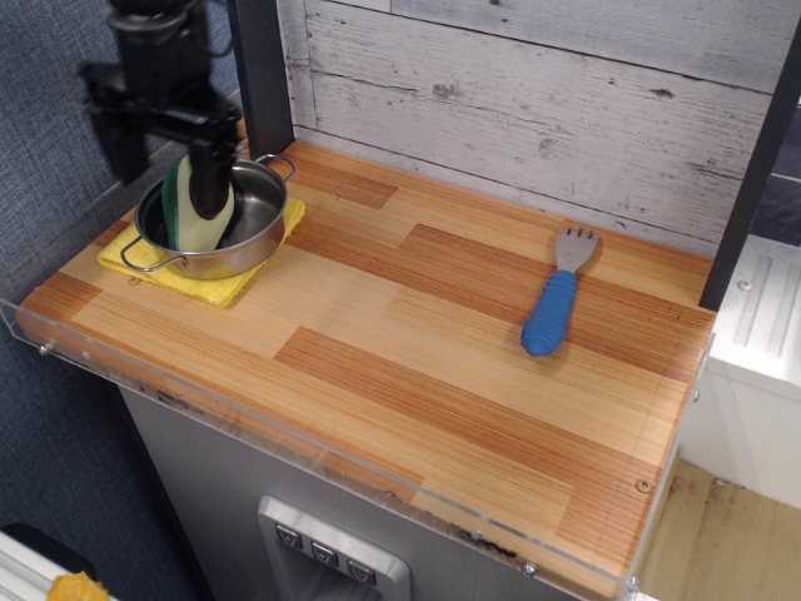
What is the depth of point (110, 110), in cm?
43.2
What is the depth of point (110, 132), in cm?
43.3
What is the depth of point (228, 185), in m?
0.460
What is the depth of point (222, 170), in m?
0.454
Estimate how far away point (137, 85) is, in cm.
40.7
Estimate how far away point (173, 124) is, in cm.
42.8
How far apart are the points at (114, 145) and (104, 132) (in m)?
0.009
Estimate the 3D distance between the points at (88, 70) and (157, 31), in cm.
7.4
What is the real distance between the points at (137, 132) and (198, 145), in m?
0.065
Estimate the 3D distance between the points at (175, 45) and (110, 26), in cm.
3.3
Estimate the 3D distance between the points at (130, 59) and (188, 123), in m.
0.047
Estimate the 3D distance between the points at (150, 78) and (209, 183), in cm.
6.4
